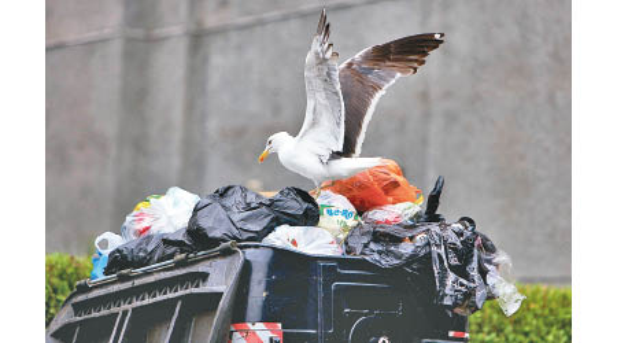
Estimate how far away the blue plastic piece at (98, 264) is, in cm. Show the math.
Edge pixels: (100, 252), (96, 279)
True span ≈ 14.0 cm
Apparent span = √((100 − 96)² + (279 − 252)²) = 27 px
Focal length ≈ 1850 px
Depth = focal length × true span / apparent span = 1850 × 14.0 / 27 = 959.3 cm
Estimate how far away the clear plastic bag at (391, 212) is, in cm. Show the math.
Edge pixels: (361, 219), (421, 209)
True span ≈ 29.1 cm
Apparent span = √((421 − 361)² + (219 − 209)²) = 61 px
Depth = focal length × true span / apparent span = 1850 × 29.1 / 61 = 882.5 cm
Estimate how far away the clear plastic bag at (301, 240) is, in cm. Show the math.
Edge pixels: (262, 240), (340, 245)
True span ≈ 33.2 cm
Apparent span = √((340 − 262)² + (245 − 240)²) = 78 px
Depth = focal length × true span / apparent span = 1850 × 33.2 / 78 = 787.4 cm
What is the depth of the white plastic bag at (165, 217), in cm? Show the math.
Edge pixels: (121, 235), (199, 196)
True span ≈ 42.5 cm
Apparent span = √((199 − 121)² + (235 − 196)²) = 87 px
Depth = focal length × true span / apparent span = 1850 × 42.5 / 87 = 903.7 cm
